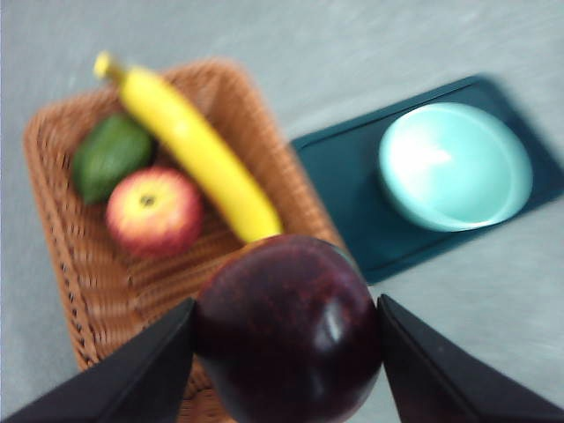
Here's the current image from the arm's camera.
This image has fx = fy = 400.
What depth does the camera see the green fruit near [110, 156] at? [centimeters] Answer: 31.6 centimetres or so.
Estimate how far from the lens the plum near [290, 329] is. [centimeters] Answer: Roughly 10.0 centimetres.
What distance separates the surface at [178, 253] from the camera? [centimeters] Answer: About 31.2 centimetres.
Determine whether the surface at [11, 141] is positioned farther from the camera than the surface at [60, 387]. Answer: Yes
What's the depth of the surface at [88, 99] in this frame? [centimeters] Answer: I'd say 33.7 centimetres.
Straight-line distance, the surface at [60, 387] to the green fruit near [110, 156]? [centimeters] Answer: 26.8 centimetres or so.
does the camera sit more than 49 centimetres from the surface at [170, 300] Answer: No
